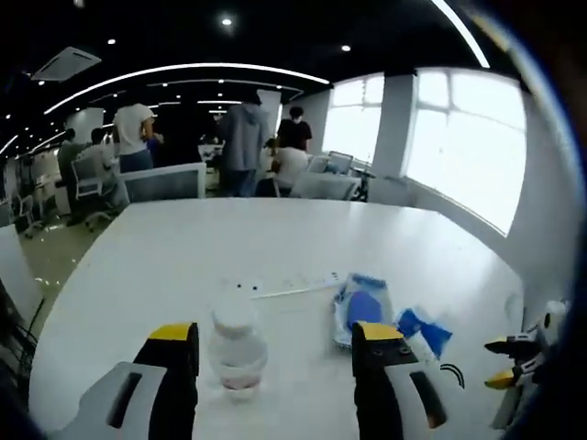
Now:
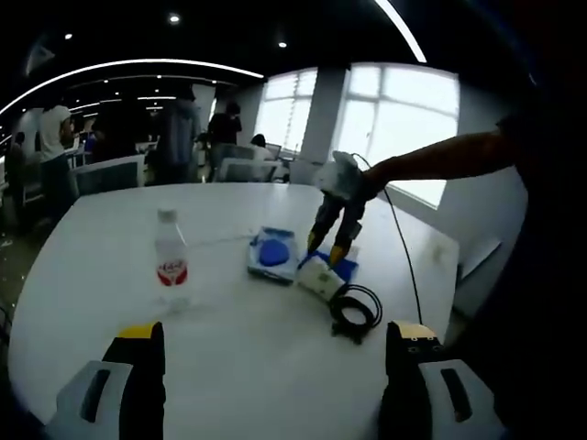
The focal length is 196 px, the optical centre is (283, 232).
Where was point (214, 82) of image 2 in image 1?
[278, 87]
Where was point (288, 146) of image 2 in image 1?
[360, 156]
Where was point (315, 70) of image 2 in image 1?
[381, 75]
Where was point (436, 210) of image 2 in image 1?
[505, 237]
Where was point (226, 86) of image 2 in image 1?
[291, 92]
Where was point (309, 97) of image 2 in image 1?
[378, 105]
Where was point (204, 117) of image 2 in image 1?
[272, 123]
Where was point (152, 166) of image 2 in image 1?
[217, 169]
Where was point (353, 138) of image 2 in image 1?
[426, 152]
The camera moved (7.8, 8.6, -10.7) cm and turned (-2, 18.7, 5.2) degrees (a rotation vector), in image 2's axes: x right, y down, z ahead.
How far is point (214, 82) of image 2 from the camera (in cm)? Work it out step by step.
Match in image 1: (278, 87)
Lens distortion: too large to triangulate
Depth by eye ~ 426.8 cm
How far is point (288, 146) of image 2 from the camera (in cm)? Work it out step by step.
Match in image 1: (360, 156)
Lens distortion: too large to triangulate
Depth by eye ~ 389.7 cm
